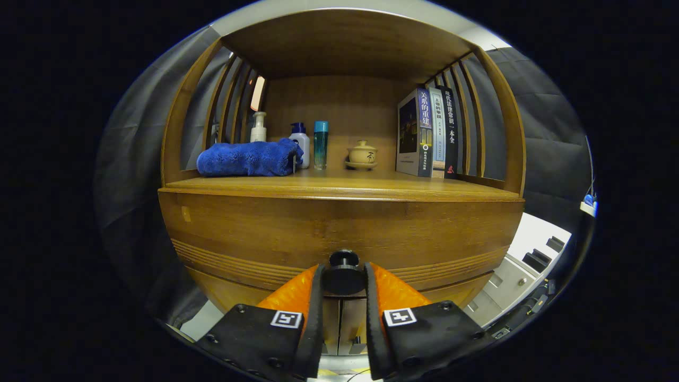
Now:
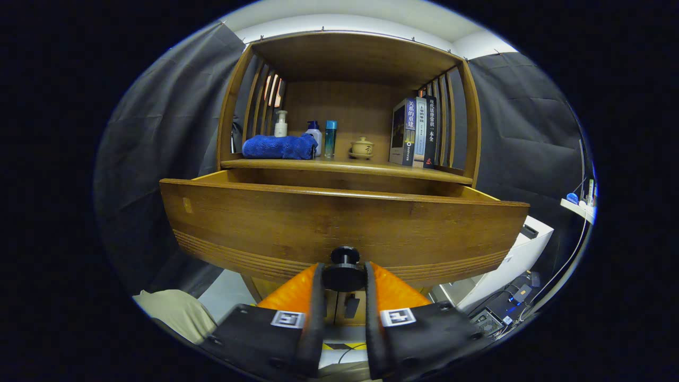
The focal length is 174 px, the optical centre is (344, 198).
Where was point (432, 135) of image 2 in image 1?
[452, 135]
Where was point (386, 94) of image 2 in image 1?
[388, 89]
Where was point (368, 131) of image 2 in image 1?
[369, 133]
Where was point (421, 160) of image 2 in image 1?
[441, 168]
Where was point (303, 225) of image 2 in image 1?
moved
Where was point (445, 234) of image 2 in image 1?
moved
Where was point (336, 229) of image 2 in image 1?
moved
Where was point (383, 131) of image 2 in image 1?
[388, 133]
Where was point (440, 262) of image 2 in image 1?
moved
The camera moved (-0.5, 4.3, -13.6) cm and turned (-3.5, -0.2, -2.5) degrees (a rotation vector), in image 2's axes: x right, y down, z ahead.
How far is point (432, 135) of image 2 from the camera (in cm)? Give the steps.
In image 1: (452, 135)
Lens distortion: too large to triangulate
Estimated depth ≈ 44.6 cm
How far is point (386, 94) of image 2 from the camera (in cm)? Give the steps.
In image 1: (388, 89)
Lens distortion: too large to triangulate
Estimated depth ≈ 55.8 cm
